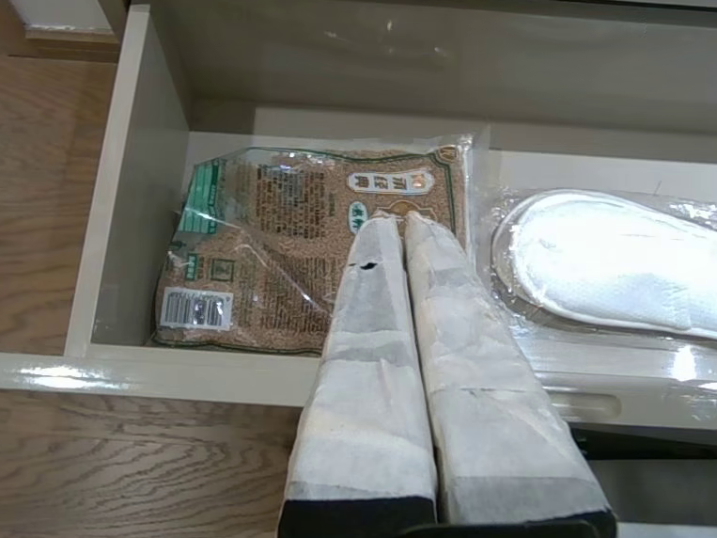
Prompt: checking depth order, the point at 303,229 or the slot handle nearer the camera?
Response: It's the slot handle.

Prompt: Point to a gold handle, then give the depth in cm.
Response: I can't find the gold handle in this picture.

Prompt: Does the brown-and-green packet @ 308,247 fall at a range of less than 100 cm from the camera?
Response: Yes.

